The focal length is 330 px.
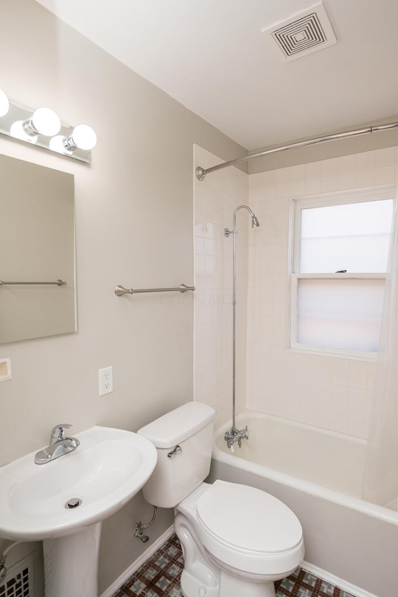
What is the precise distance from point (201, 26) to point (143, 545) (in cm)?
245

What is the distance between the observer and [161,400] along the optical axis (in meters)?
1.83

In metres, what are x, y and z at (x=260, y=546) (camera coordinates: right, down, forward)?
(0.24, 0.97, 1.29)

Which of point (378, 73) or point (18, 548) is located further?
point (378, 73)

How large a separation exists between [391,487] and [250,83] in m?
2.19

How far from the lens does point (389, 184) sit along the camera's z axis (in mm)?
2059

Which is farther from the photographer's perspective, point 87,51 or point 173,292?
point 173,292

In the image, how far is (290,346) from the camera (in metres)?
2.53

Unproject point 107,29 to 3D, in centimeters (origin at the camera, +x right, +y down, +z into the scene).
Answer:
(-37, -108, 132)

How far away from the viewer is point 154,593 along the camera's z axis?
5.10ft

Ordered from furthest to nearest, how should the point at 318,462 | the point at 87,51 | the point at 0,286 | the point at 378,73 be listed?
the point at 318,462 > the point at 378,73 > the point at 87,51 > the point at 0,286

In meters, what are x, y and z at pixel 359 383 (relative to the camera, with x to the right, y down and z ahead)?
(1.08, 0.57, 2.20)

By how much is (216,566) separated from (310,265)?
191 centimetres

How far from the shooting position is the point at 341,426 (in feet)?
7.45

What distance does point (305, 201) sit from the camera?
8.03ft

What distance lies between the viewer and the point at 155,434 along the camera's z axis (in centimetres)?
153

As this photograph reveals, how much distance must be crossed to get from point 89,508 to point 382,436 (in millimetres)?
1470

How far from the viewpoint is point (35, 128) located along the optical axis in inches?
43.9

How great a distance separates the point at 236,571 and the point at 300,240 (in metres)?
2.04

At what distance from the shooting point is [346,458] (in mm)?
2189

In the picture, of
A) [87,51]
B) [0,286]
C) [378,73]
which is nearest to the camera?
[0,286]

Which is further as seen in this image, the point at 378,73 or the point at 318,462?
the point at 318,462

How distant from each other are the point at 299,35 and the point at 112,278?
129cm
